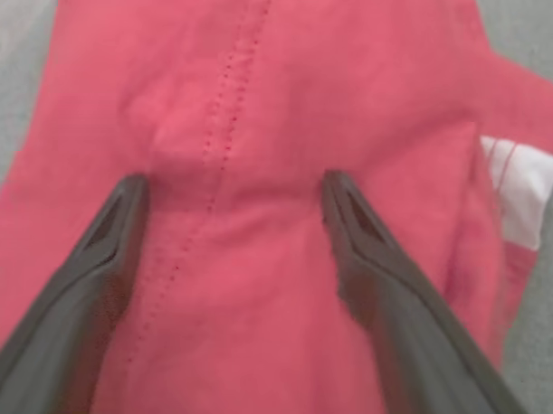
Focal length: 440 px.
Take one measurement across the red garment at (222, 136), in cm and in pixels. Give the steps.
Physical size ≈ 13.0 cm
Opposite edges: (43, 80), (498, 224)
Size in pixels = √((498 − 43)² + (224 − 80)²) = 477 px
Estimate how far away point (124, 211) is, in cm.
9.1
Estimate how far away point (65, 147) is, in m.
0.121
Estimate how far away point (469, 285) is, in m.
0.104
